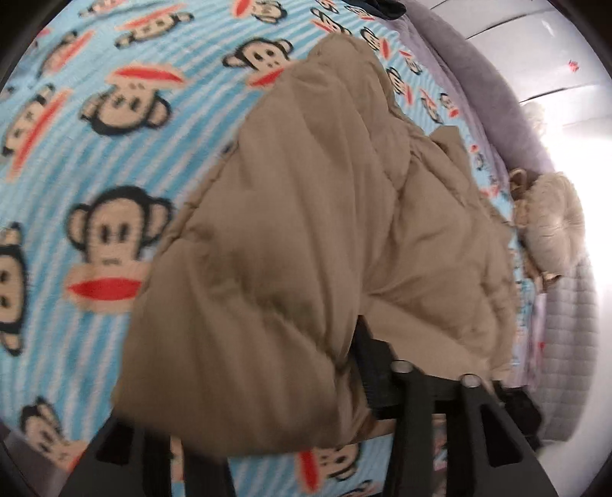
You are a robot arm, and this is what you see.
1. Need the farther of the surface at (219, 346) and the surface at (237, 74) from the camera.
surface at (237, 74)
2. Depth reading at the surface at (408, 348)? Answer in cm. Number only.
13.5
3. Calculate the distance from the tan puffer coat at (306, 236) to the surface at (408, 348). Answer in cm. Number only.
10.0
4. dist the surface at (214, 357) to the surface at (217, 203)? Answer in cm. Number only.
6.8
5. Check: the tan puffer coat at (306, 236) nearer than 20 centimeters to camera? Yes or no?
yes
